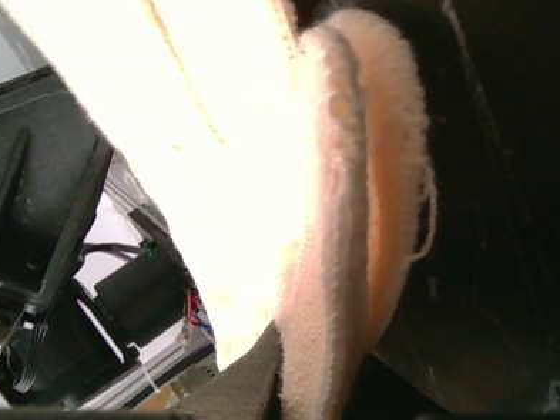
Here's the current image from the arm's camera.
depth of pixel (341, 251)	7.2 cm
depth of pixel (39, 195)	18.5 cm
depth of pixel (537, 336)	8.5 cm
